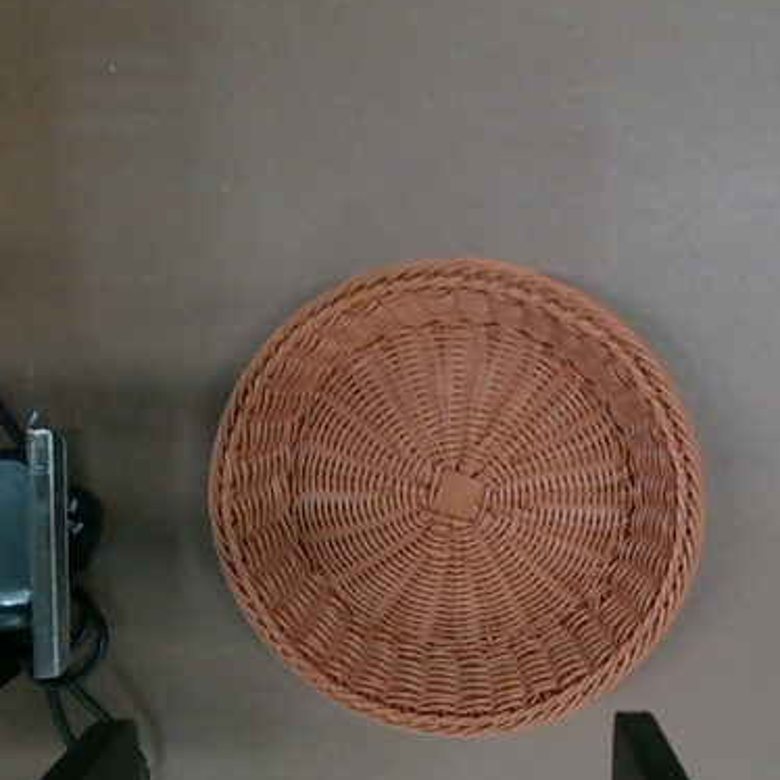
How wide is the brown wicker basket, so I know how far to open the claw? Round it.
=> The brown wicker basket: about 0.29 m.
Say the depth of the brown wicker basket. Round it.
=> Its depth is about 0.52 m.
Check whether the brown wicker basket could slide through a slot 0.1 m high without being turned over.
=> yes
